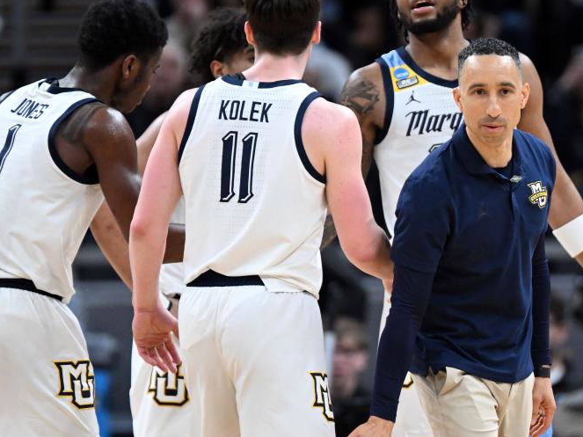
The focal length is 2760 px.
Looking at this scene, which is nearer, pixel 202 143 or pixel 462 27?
pixel 202 143

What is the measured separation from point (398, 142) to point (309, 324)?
193 centimetres

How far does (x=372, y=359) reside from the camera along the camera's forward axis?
64.8 feet

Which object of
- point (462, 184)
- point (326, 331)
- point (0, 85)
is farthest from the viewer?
point (0, 85)

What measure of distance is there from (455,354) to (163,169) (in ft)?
4.02

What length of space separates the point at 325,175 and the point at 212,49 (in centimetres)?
278

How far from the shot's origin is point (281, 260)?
9.50 metres

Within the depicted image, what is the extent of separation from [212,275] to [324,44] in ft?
52.1

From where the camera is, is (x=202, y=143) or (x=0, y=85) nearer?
(x=202, y=143)

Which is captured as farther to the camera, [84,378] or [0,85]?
[0,85]

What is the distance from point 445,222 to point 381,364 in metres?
0.52

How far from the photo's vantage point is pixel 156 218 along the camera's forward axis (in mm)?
9649

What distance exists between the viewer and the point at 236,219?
31.1ft

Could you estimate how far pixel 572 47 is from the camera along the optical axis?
84.6 feet

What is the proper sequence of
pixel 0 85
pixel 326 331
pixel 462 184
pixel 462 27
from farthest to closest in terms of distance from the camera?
pixel 0 85, pixel 326 331, pixel 462 27, pixel 462 184

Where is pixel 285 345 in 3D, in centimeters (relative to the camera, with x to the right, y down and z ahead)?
(-2, 43, 938)

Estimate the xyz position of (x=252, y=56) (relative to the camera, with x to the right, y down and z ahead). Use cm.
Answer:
(-17, -71, 1208)

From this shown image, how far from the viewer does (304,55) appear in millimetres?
9845

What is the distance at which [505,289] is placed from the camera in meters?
9.40

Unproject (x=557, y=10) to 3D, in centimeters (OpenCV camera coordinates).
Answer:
(259, -203, 2684)

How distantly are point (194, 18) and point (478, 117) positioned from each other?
47.5 feet

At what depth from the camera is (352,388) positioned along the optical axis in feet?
59.4

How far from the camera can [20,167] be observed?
1047 centimetres
